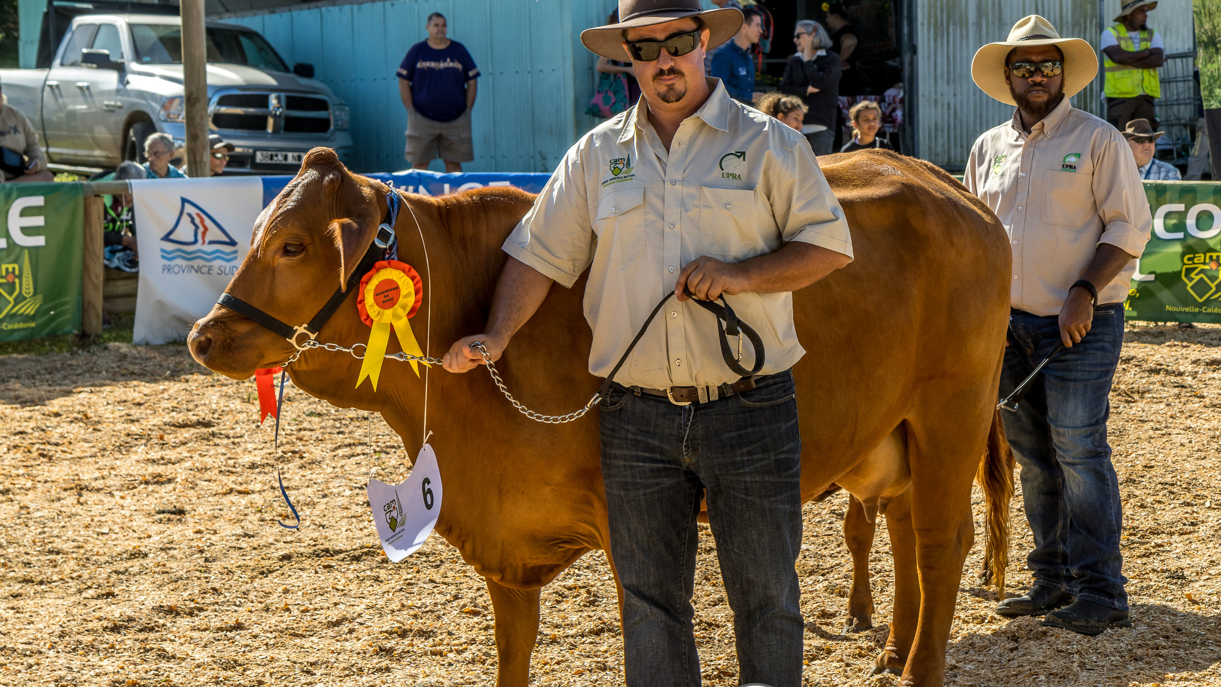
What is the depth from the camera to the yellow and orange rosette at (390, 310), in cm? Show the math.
Edge pixels: (379, 261), (376, 390)
Real size across the view ≈ 35.8 cm
Apparent size = √((379 − 376)² + (390 − 261)²) = 129 px
Focal length ≈ 1340 px
Distance from the camera = focal length × real size / apparent size = 1340 × 35.8 / 129 = 371.9 cm
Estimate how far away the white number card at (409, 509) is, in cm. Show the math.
Edge pixels: (429, 444), (392, 560)
Real size across the view ≈ 33.8 cm
Apparent size = √((429 − 392)² + (560 − 444)²) = 122 px
Distance from the camera = focal length × real size / apparent size = 1340 × 33.8 / 122 = 371.2 cm
